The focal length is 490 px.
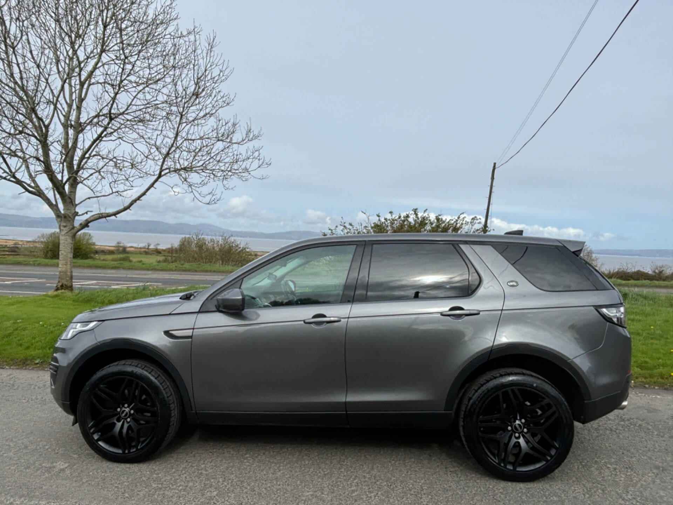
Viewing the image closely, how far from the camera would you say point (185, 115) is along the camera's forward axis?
36.3 feet

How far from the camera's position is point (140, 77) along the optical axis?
10812mm

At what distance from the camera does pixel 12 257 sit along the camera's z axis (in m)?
28.7

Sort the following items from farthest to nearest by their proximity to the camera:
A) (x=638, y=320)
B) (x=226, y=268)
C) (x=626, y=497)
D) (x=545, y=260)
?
(x=226, y=268)
(x=638, y=320)
(x=545, y=260)
(x=626, y=497)

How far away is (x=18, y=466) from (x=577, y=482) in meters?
3.85

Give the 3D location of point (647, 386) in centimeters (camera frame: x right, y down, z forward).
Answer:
(350, 151, 554)

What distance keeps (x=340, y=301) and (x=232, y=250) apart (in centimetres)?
2424

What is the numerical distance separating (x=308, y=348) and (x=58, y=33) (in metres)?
10.4

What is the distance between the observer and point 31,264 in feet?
85.7

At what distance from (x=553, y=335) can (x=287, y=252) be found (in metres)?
2.00

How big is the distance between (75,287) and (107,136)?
6.89 meters

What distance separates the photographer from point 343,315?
3.47 meters

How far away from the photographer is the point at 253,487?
3.17 metres

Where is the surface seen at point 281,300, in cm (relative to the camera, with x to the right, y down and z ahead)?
(-41, 35, 363)

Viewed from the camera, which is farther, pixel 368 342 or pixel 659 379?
pixel 659 379

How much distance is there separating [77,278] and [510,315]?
66.9ft

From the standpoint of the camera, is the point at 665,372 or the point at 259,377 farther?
the point at 665,372

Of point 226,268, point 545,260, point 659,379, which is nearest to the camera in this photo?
point 545,260

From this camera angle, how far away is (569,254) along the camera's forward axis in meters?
3.66

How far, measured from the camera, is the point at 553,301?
3.45 meters

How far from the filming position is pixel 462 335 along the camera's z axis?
11.1 ft

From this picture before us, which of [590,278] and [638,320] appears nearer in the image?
[590,278]

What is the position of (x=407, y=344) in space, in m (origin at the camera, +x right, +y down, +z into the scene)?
(0.49, 0.64, 3.39)
